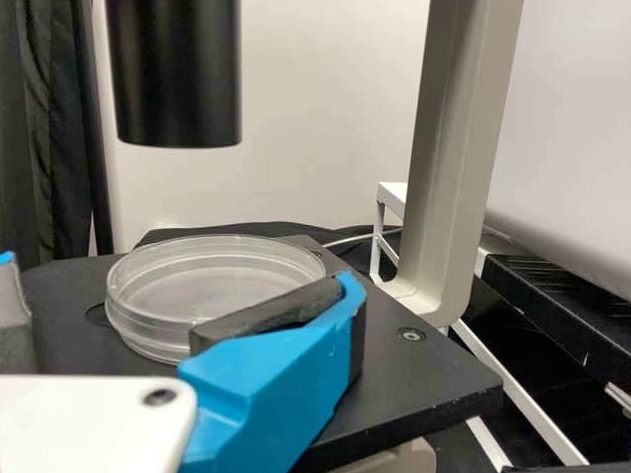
[request] Is the spot at pixel (108, 260) in front of the spot at pixel (183, 31), as seen from the camera? Yes or no?
[reply] no
[request] Which is further off, the spot at pixel (48, 344) or the spot at pixel (427, 239)?
[reply] spot at pixel (427, 239)
[request] For the log: distance between the spot at pixel (427, 239) and the spot at pixel (48, 344) (cm)? Round it.
[reply] 17
[request] Could you estimate how far the spot at pixel (218, 21) is from the camera (cm)? Round it.
[reply] 14
[request] Estimate depth: the spot at pixel (377, 242). (Unit: cm) Round it.
[reply] 61
